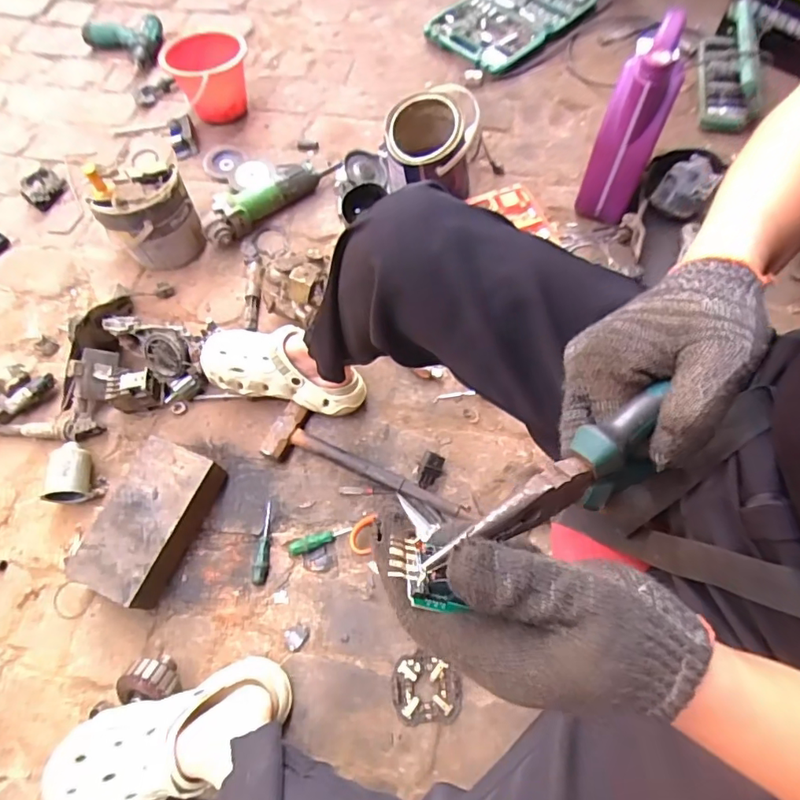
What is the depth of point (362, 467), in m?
0.768
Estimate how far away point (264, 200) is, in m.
0.952
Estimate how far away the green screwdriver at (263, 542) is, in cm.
75.6
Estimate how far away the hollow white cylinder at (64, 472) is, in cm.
78.6
